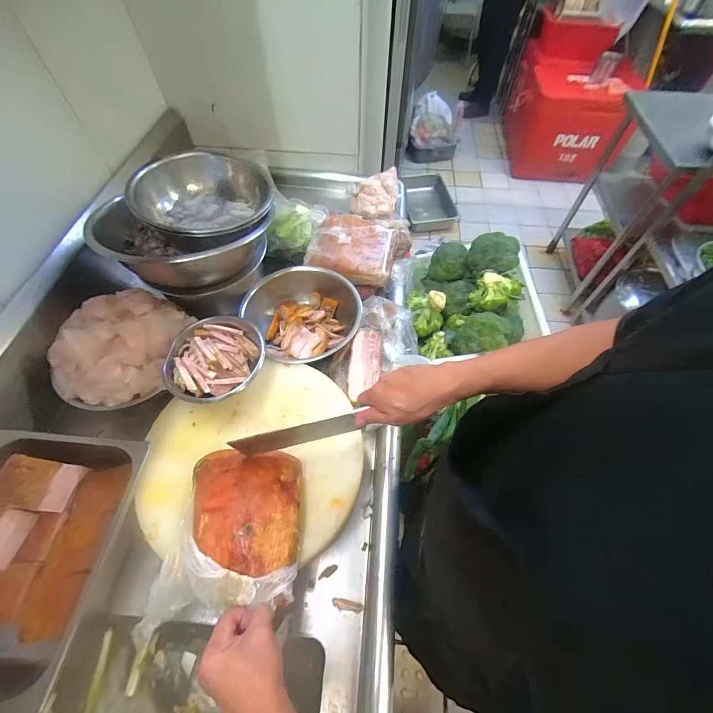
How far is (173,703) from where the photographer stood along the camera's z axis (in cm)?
60.0

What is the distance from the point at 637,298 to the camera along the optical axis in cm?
139.9

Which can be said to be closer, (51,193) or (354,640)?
(354,640)

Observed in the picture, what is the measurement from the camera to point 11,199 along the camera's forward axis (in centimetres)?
93.8

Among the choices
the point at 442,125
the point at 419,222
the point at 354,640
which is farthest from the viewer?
the point at 442,125

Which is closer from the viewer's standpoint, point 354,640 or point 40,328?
point 354,640

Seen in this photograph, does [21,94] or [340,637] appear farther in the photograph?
[21,94]

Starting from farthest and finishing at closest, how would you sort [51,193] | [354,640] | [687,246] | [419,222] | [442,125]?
[442,125], [419,222], [687,246], [51,193], [354,640]

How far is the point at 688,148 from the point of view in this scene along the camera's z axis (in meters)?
1.46

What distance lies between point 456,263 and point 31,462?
997 mm

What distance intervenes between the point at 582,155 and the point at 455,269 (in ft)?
6.62

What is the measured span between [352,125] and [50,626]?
59.06 inches

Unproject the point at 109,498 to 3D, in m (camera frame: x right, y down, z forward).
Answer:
(-0.404, 0.231, 0.553)

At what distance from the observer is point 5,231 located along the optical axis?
96.3 centimetres

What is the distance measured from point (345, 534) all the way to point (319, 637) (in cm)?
14.1

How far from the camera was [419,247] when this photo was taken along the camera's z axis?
2117 mm

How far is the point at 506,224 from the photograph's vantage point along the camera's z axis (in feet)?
7.33

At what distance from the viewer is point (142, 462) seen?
1.782ft

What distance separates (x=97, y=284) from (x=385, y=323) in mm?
683

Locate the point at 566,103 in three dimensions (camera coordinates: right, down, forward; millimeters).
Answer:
(1330, -1605, 2113)

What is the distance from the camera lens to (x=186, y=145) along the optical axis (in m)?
1.07

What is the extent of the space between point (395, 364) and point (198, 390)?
35.2 centimetres

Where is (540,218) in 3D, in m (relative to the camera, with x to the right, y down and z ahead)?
(1.213, -0.914, 2.210)
